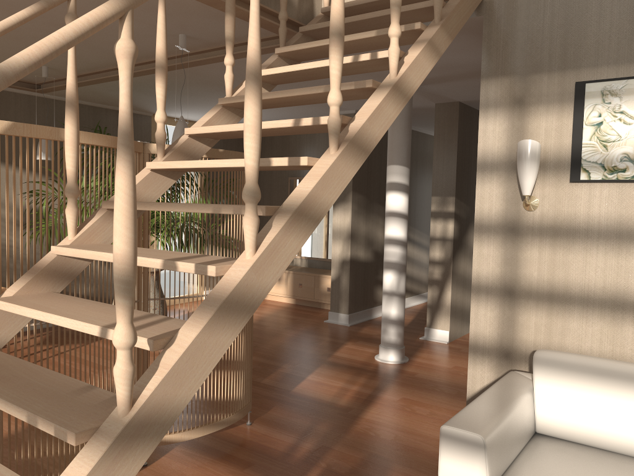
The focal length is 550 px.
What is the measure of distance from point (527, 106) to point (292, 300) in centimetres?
505

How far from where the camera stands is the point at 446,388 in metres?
4.15

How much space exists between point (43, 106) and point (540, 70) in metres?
4.86

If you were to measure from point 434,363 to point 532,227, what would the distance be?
7.41 ft

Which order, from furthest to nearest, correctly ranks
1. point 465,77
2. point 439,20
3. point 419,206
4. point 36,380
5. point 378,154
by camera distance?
1. point 419,206
2. point 378,154
3. point 465,77
4. point 439,20
5. point 36,380

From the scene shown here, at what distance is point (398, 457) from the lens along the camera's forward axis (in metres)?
2.99

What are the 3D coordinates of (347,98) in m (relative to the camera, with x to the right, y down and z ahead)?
(0.13, -0.62, 2.43)

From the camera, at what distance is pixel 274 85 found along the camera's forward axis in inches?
118

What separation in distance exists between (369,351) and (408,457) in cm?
215

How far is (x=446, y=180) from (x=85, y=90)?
3656 mm

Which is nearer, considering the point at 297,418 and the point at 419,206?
the point at 297,418

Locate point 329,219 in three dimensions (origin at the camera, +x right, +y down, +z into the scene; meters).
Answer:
(0.17, -0.26, 7.60)

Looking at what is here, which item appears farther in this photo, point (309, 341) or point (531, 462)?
point (309, 341)

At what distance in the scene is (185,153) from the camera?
2.53 meters

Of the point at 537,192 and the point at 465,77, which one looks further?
the point at 465,77

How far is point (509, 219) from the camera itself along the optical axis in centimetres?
292

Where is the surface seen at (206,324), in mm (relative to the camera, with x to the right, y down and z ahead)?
(-287, 225, 1427)

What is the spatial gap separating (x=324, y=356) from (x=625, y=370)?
2.99 m

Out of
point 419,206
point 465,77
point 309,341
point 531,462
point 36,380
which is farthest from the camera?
point 419,206

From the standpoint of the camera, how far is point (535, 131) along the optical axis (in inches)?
111

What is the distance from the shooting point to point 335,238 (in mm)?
6282

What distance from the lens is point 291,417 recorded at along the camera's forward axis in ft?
11.5

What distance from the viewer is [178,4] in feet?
10.3
